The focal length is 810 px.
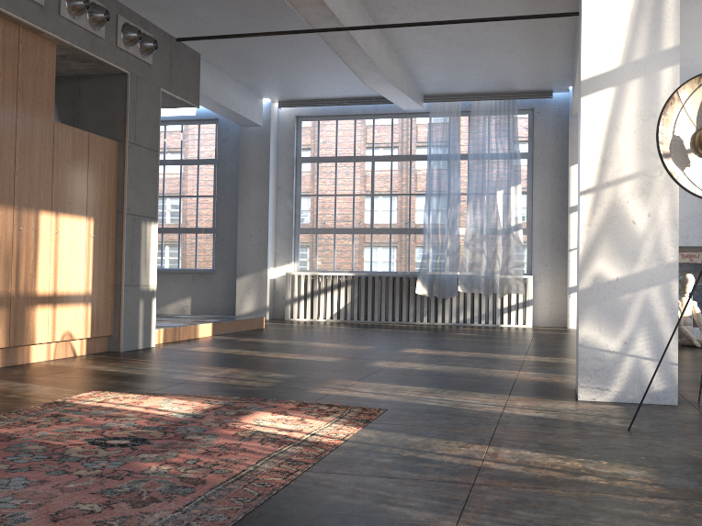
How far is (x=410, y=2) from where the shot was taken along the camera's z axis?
9.40 meters

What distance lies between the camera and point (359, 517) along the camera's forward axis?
2.49 m

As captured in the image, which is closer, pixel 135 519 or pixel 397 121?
pixel 135 519

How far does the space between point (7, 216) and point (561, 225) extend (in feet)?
31.8

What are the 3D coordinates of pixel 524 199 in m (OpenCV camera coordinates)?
(2.97, -1.09, 13.90)

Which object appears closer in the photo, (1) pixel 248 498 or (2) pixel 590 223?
(1) pixel 248 498

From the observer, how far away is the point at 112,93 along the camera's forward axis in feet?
26.2

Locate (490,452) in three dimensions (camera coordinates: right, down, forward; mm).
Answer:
(596, 809, 3479)

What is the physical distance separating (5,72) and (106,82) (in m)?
1.73

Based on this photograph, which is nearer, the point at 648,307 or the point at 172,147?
the point at 648,307

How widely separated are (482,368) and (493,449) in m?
3.37

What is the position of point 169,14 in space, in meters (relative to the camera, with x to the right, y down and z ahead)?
(-2.23, -3.06, 10.00)

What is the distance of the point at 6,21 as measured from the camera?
6321 mm

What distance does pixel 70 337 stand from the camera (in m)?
7.21

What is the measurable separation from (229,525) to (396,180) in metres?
12.3

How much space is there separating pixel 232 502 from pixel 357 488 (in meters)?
0.46

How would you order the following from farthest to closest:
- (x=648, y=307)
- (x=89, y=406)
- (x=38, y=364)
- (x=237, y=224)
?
1. (x=237, y=224)
2. (x=38, y=364)
3. (x=648, y=307)
4. (x=89, y=406)

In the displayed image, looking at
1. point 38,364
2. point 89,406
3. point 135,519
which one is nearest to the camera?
point 135,519

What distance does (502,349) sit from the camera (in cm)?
892

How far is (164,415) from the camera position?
4155 millimetres

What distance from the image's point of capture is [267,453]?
3.36 metres

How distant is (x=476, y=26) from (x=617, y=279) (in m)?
6.04

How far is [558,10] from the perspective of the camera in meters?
9.58
